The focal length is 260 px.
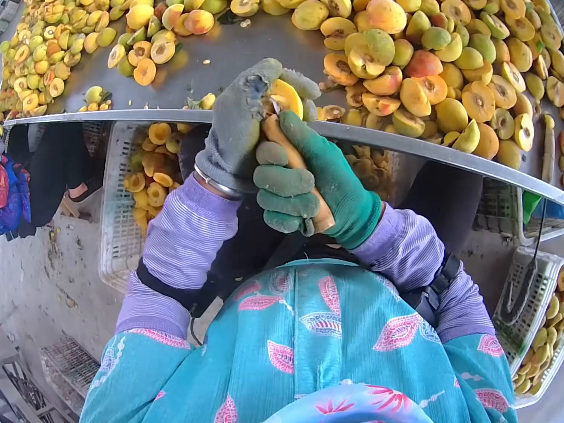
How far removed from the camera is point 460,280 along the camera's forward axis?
253 mm

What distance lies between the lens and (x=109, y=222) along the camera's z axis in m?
0.706

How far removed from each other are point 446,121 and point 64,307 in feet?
6.094

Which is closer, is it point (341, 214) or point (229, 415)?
point (229, 415)

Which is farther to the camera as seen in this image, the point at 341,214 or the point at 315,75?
the point at 315,75

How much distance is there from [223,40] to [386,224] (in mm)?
461

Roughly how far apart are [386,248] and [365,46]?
0.295 meters

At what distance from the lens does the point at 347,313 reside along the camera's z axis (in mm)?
239

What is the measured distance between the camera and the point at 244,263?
43.5 cm

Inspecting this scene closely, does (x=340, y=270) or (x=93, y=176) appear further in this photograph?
(x=93, y=176)

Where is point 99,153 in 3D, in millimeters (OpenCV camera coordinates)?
(-865, -278, 1017)

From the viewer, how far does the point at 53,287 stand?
43.73 inches

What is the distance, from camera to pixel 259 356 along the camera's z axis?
0.190m

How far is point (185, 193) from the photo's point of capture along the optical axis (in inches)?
10.36

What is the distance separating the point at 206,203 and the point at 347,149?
0.474 m

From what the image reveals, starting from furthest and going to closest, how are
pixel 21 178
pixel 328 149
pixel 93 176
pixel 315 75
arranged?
1. pixel 93 176
2. pixel 21 178
3. pixel 315 75
4. pixel 328 149

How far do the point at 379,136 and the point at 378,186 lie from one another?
0.896 feet

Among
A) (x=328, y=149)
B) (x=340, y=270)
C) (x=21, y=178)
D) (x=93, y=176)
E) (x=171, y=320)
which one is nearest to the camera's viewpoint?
(x=328, y=149)

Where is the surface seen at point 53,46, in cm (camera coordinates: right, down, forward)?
(-73.7, -56.0, 48.8)

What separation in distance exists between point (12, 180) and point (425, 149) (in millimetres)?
1227

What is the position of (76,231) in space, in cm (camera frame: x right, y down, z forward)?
(-106.9, 11.5, 107.1)

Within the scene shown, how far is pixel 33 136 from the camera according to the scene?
33.59 inches

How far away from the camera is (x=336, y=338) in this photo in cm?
21.3
